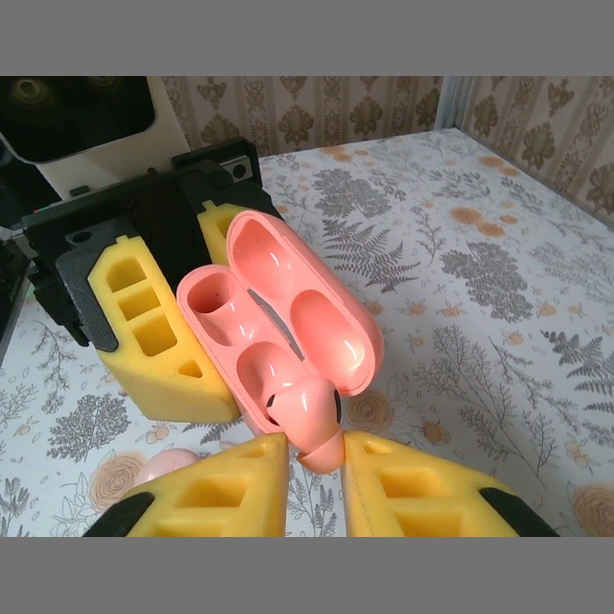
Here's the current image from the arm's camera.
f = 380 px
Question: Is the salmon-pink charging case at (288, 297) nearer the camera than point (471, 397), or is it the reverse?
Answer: The salmon-pink charging case at (288, 297), it seems.

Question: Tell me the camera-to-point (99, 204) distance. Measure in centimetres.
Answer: 12.9 centimetres.

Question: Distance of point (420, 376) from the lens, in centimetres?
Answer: Looks like 32.7 centimetres.

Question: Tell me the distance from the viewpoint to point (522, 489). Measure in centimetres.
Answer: It's 25.9 centimetres away.

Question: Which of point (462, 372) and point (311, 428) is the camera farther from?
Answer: Point (462, 372), by depth.

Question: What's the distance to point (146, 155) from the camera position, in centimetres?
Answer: Estimated at 14.2 centimetres.

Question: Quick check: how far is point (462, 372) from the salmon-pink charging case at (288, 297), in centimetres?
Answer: They're about 27.3 centimetres apart.

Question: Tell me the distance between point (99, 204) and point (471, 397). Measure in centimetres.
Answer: Roughly 29.8 centimetres in a straight line.

